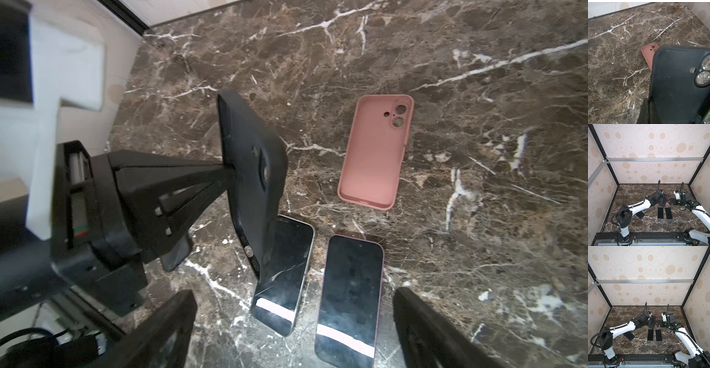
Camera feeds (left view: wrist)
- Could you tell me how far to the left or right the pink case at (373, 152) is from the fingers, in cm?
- 11.5 centimeters right, more or less.
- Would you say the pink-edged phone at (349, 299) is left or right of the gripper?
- For the pink-edged phone at (349, 299), it's right.
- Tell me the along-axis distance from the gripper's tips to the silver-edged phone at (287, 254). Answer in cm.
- Around 16.2 centimeters forward.
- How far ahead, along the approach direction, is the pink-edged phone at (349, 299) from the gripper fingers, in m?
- Looks like 0.105 meters.
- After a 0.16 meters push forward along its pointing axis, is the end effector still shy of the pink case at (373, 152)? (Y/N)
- Y
